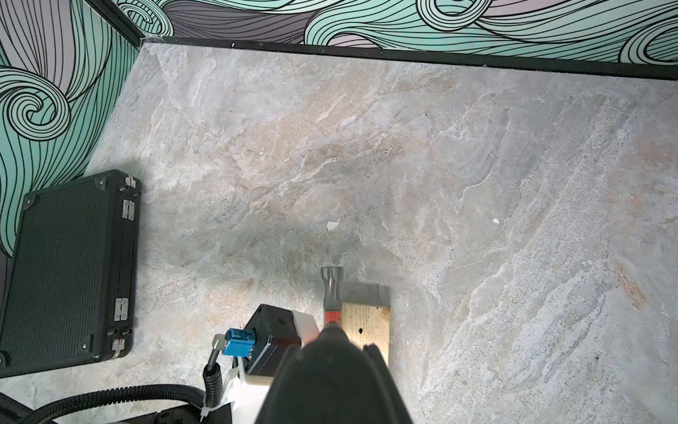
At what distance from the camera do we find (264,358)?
0.715ft

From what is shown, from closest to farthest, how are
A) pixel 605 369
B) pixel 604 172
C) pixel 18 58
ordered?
pixel 605 369, pixel 604 172, pixel 18 58

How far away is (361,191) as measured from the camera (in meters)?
0.489

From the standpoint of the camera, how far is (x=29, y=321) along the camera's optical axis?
461mm

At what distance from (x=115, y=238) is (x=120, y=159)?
0.633ft

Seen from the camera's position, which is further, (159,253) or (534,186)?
(159,253)

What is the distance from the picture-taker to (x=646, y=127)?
1.455 ft

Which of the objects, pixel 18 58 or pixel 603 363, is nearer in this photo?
pixel 603 363

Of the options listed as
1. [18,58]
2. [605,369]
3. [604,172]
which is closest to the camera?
[605,369]

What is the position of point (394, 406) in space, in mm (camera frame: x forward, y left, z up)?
(78, -14, -46)

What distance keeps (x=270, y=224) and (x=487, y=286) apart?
1.130 feet

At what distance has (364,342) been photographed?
39.6cm

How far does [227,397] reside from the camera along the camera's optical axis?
0.731ft

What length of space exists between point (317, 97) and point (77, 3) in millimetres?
547

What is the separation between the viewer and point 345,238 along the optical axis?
0.473 metres

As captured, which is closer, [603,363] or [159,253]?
[603,363]

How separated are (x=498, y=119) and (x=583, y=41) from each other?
175 millimetres

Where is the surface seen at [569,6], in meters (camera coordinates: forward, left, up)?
(0.426, -0.338, 0.283)

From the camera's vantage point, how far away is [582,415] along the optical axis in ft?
1.249

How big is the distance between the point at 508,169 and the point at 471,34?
0.231 meters

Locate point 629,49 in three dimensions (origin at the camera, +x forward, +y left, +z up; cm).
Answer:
(46.7, -46.0, 24.2)

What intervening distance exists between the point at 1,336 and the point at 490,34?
0.943m

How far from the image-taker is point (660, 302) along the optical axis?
1.294 feet
